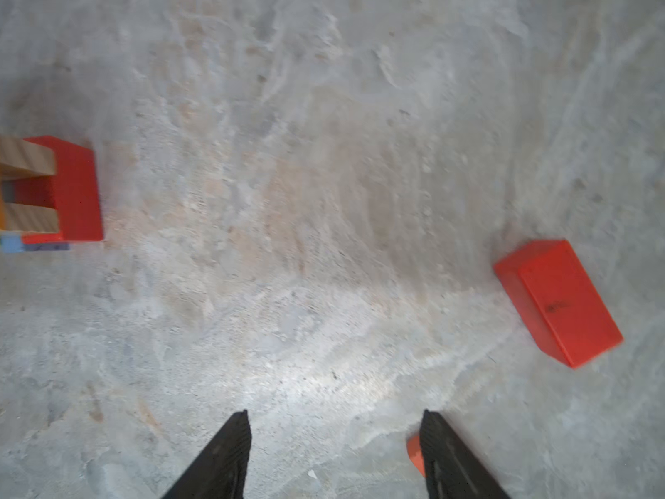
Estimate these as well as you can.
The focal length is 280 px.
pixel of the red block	(559, 302)
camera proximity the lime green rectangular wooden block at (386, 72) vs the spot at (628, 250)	Not in frame
